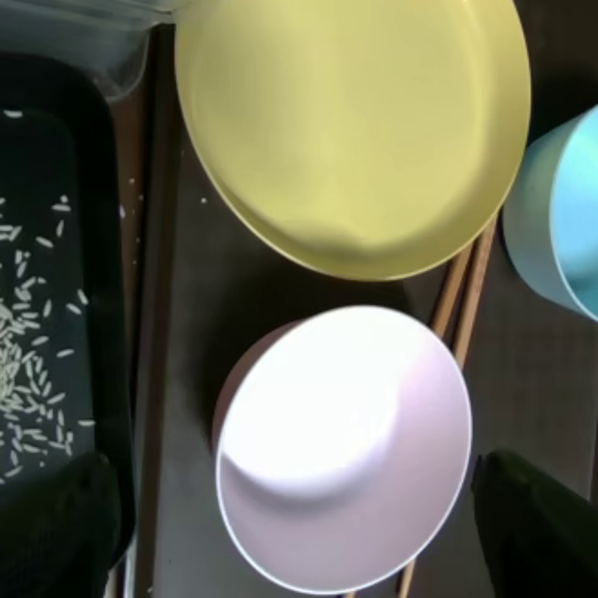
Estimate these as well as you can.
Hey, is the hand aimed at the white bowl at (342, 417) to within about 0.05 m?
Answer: No
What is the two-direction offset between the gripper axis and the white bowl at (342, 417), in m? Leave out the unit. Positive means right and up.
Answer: 0.025, -0.117
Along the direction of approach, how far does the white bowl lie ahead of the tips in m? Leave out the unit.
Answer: 0.155
